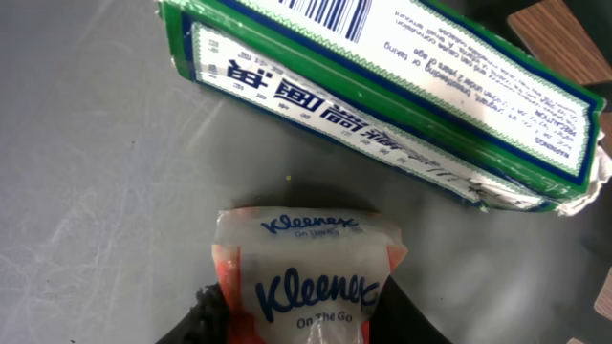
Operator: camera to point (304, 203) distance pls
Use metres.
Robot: 0.094 metres
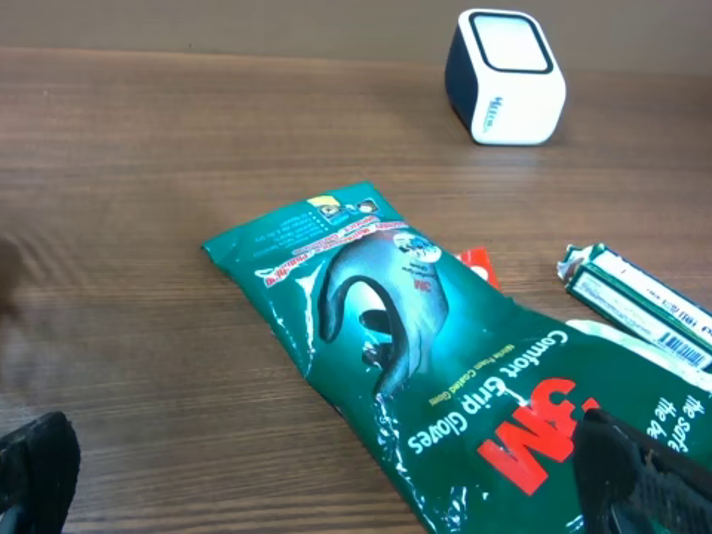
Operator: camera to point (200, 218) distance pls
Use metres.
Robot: 0.350 metres
